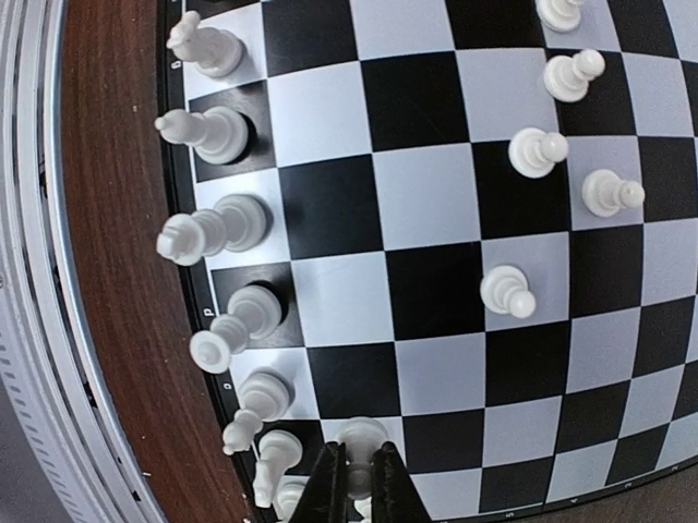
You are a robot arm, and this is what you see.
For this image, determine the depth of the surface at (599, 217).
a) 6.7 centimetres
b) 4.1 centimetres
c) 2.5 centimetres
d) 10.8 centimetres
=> d
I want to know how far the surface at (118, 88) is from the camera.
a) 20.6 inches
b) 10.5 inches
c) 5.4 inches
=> c
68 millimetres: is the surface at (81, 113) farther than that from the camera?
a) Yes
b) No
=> a
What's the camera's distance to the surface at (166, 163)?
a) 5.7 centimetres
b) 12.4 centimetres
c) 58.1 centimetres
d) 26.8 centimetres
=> b
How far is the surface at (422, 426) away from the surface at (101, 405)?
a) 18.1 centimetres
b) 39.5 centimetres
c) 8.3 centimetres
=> a
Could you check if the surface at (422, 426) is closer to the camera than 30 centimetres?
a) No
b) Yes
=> b
